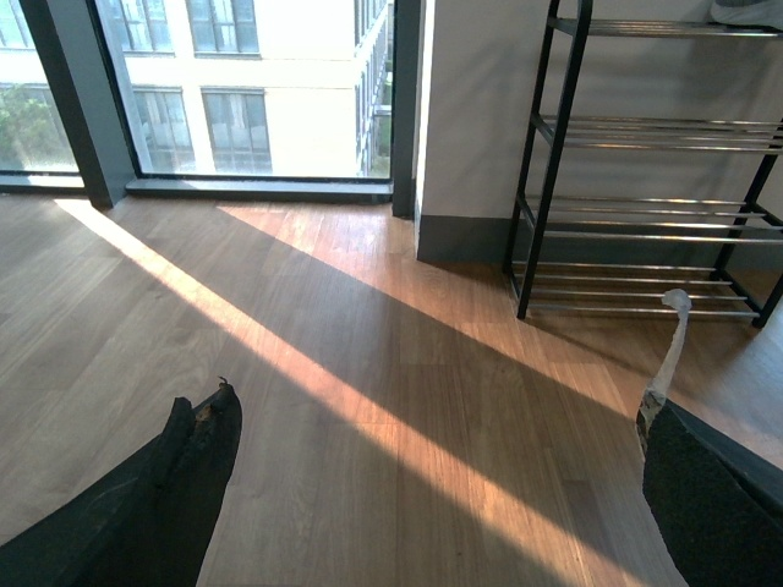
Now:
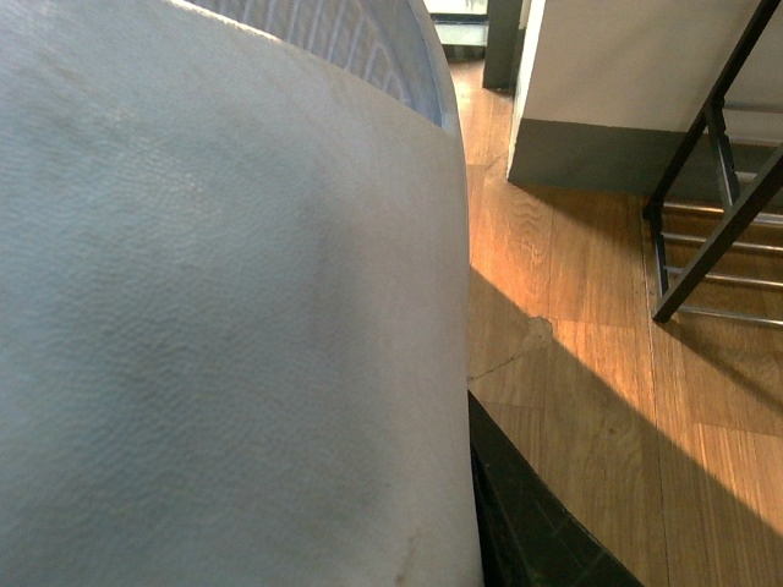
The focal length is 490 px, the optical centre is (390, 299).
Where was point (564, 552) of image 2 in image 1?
on the gripper
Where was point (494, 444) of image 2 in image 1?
on the gripper
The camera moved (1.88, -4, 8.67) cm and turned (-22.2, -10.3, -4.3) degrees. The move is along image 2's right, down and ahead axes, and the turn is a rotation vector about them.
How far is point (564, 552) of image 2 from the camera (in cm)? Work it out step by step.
Same point in image 1: it moves with the camera, so can't triangulate
Estimated depth ≈ 6.0 cm
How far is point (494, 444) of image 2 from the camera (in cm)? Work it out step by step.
Same point in image 1: it moves with the camera, so can't triangulate
Estimated depth ≈ 7.7 cm
